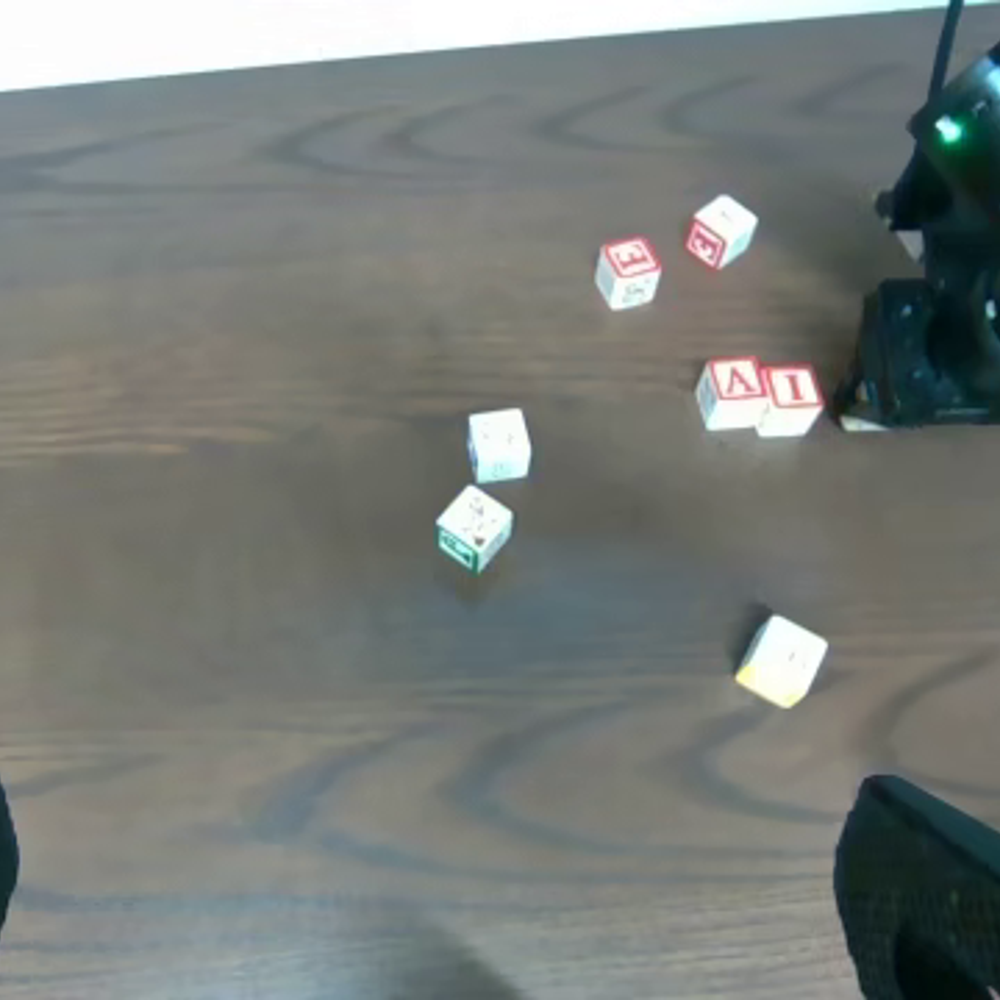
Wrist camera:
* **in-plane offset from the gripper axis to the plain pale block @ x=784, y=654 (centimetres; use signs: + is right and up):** 18.2, -19.3
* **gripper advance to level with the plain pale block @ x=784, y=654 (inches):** 11.7
